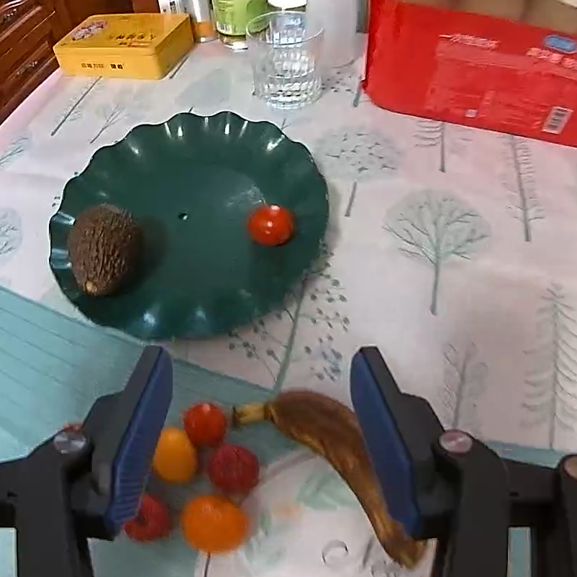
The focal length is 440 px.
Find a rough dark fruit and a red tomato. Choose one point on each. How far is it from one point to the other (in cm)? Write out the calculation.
Rough dark fruit: at (105, 242), depth ~ 30.8 cm
Red tomato: at (205, 424), depth ~ 26.0 cm
Difference across the image ~ 13.9 cm
Depth difference = 30.8 - 26.0 = 4.8 cm
Total distance = sqrt(difference across the image**2 + depth difference**2) = sqrt(13.9**2 + 4.8**2) = 14.7 cm
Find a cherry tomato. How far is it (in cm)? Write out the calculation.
Location: (273, 222)
Edges: (247, 225), (293, 225)
Span in pixels = 293 - 247 = 46 px
Real span ~ 3.6 cm
Distance from the camera = focal length * real span / span in pixels = 440 * 3.6 / 46 = 34.4 cm
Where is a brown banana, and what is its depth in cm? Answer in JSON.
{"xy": [309, 417], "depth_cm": 25.0}
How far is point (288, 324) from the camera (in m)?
0.321
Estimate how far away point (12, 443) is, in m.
0.273
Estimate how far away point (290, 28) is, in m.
0.506
